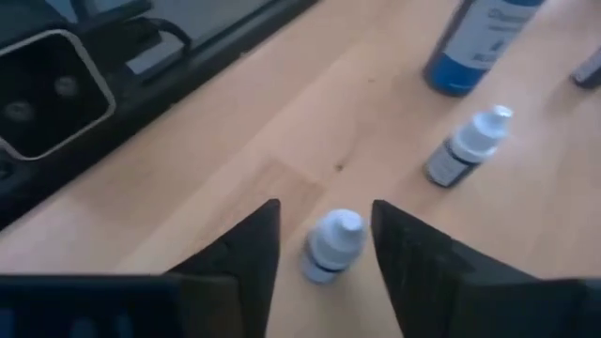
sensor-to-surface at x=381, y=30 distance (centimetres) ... 21
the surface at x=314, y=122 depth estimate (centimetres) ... 16
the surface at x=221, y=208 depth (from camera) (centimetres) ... 13
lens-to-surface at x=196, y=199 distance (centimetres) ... 13
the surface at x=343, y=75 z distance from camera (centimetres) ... 19
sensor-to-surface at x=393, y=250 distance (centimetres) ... 9
